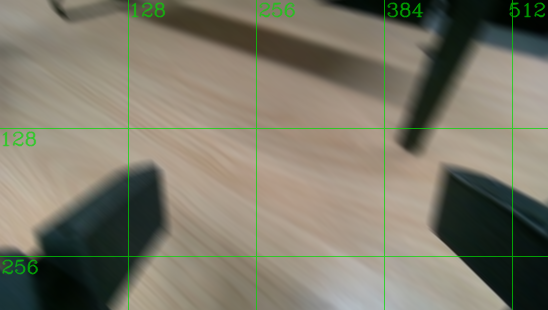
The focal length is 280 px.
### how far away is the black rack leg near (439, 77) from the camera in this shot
about 0.145 m

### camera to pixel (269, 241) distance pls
about 0.139 m

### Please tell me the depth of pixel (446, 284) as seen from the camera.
about 0.131 m

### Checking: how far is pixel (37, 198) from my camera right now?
about 0.151 m

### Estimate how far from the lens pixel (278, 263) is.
about 0.131 m

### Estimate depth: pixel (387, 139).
about 0.209 m

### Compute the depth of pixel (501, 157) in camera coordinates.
about 0.205 m

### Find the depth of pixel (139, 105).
about 0.214 m

